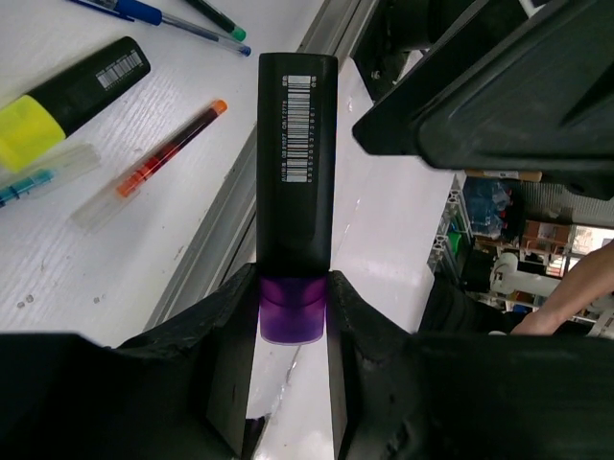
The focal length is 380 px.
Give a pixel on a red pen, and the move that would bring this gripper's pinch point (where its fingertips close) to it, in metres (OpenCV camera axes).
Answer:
(168, 149), offset (-0.092, -0.077, 0.117)

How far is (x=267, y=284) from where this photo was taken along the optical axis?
0.136 metres

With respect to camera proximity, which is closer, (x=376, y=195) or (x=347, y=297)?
(x=347, y=297)

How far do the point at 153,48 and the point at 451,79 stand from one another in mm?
206

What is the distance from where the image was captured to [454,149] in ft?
0.293

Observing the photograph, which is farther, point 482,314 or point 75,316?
point 482,314

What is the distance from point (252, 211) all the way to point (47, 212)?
172 millimetres

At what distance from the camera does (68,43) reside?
0.693ft

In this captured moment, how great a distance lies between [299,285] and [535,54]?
0.311 feet

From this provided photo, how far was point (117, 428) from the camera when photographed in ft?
0.148

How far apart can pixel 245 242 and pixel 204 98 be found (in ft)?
0.435

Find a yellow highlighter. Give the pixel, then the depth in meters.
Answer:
(67, 101), 0.203 meters

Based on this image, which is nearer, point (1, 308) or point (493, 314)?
point (1, 308)

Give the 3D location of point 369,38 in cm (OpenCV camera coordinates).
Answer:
(7.6, -23.5, 45.1)

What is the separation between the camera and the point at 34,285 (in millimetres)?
217

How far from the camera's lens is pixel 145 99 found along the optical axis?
0.827 ft

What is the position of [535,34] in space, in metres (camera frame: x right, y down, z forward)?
(0.049, -0.043, 0.080)

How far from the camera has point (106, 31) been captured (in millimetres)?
226

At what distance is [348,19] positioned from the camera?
0.431 meters

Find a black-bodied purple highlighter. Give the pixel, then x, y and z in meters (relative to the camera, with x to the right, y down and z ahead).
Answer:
(295,172), at (-0.004, -0.020, 0.122)
